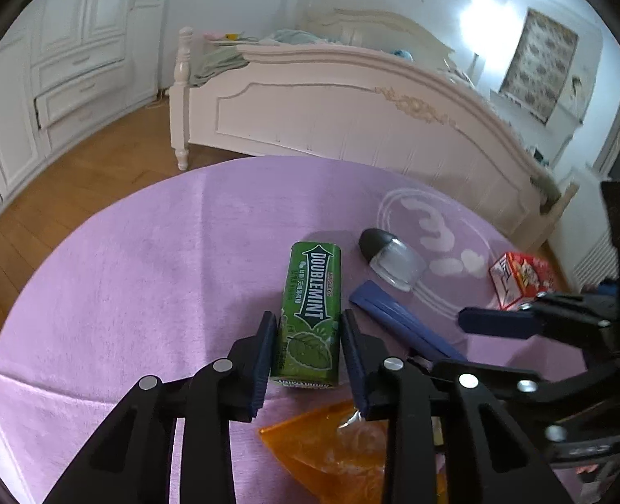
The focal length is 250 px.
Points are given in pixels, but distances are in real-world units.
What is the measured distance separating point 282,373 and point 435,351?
0.085 metres

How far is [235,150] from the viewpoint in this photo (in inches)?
40.02

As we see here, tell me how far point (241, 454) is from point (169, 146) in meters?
1.597

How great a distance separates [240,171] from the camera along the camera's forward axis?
198 millimetres

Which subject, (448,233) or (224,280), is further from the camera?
(448,233)

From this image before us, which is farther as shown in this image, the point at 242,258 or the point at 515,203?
the point at 515,203

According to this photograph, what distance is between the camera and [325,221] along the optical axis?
0.608ft

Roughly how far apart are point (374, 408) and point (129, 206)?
19.2 centimetres

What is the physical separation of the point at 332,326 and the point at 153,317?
9.1 cm

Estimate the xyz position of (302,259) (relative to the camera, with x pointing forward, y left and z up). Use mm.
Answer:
(132, 4, -4)

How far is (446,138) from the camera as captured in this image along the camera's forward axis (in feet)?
2.619

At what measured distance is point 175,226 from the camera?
149mm

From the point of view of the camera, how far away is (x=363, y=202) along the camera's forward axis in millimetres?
212

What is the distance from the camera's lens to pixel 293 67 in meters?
0.718

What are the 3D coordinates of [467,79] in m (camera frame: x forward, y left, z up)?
(1.402, -1.311, 1.443)

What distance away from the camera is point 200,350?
0.355 ft

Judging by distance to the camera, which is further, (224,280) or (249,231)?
(249,231)
